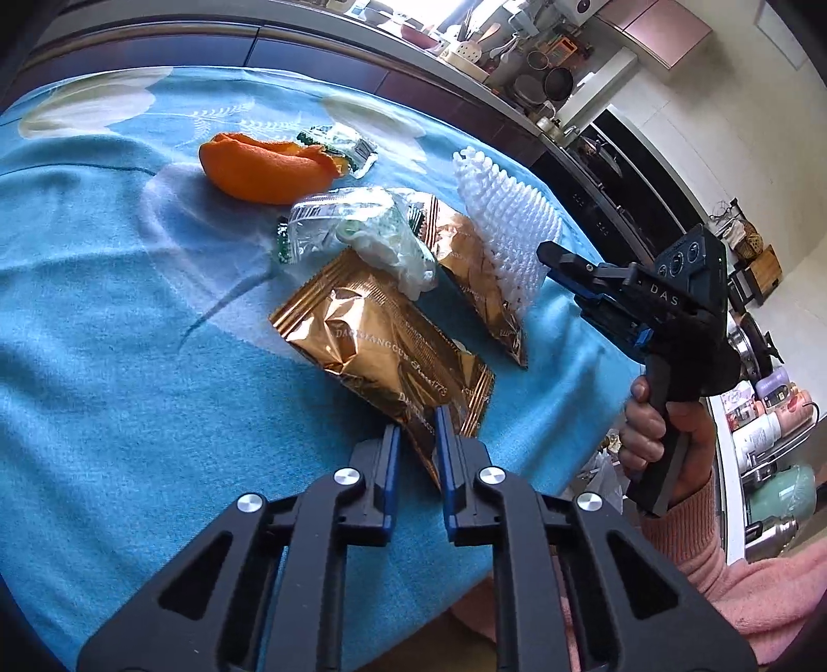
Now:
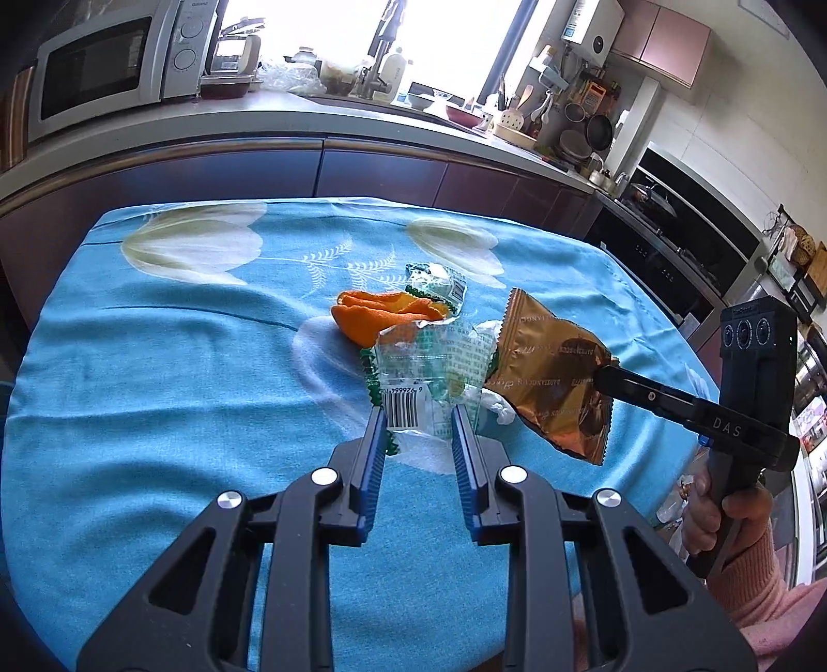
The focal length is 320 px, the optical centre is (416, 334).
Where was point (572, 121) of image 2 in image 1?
[532, 68]
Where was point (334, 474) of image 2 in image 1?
on the gripper
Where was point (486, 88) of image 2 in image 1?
[449, 19]
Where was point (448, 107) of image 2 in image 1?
[405, 26]
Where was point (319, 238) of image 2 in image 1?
[219, 98]
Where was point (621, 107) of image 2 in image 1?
[588, 67]
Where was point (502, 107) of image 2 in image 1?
[461, 38]
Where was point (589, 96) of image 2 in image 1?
[557, 49]
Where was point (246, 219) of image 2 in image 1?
[147, 81]
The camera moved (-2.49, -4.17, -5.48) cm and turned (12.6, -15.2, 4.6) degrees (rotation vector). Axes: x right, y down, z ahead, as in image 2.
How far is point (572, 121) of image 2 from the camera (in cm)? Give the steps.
In image 1: (532, 68)
Lens distortion: too large to triangulate
Depth by eye ≈ 148.7 cm
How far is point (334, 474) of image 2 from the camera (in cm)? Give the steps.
In image 1: it moves with the camera, so can't triangulate
Depth by eye ≈ 7.6 cm
